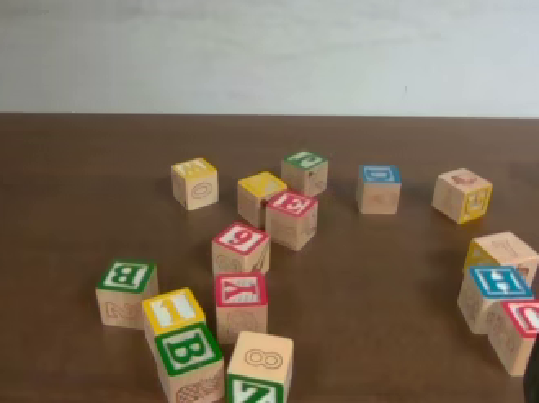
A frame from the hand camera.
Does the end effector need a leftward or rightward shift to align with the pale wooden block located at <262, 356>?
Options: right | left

right

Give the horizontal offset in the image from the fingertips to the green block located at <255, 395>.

right: 0.5 inches

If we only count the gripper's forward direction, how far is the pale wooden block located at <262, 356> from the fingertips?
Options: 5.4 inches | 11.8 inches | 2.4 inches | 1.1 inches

5.4 inches

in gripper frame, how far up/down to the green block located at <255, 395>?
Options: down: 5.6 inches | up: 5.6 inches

down: 5.6 inches

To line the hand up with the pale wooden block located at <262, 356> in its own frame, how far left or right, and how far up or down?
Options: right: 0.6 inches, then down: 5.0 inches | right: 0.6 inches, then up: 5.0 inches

right: 0.6 inches, then down: 5.0 inches

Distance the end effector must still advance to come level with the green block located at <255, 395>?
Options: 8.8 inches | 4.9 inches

4.9 inches

